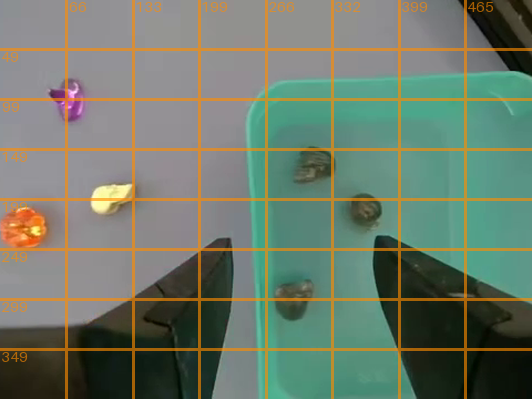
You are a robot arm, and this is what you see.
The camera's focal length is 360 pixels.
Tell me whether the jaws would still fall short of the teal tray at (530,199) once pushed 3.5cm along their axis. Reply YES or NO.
YES
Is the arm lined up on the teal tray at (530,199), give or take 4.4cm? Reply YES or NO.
NO
